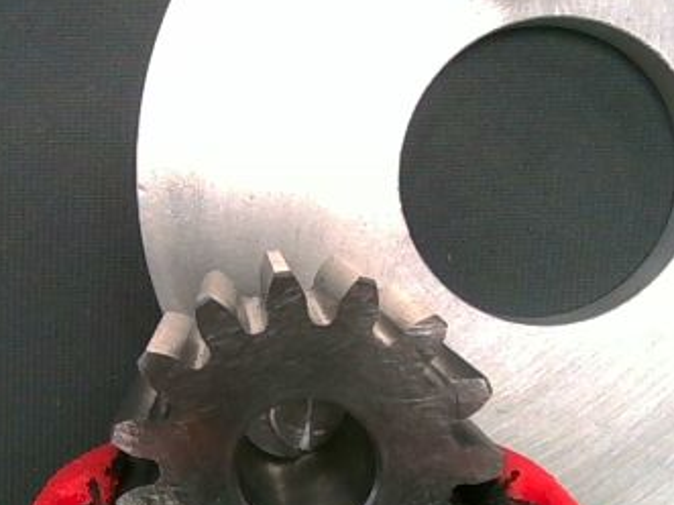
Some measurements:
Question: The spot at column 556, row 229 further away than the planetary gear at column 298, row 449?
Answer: Yes

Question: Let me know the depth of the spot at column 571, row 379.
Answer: 13.8 cm

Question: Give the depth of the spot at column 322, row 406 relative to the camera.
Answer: 8.8 cm

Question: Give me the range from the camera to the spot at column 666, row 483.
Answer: 14.2 cm

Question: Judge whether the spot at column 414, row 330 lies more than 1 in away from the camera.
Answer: Yes

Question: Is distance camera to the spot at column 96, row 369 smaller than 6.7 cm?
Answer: No

